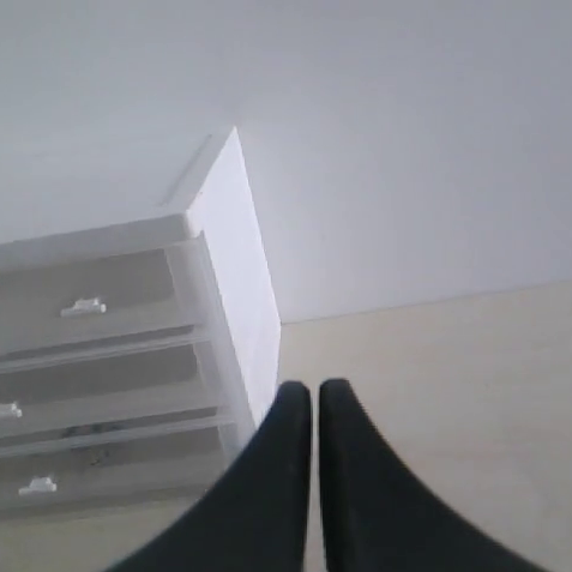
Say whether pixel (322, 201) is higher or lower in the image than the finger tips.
Higher

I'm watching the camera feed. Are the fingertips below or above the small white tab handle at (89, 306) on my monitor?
Below

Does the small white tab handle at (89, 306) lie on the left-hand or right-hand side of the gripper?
Left

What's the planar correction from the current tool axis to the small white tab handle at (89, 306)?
Left: 15.5 cm and down: 9.9 cm

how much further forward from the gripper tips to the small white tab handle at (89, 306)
About 27.6 cm

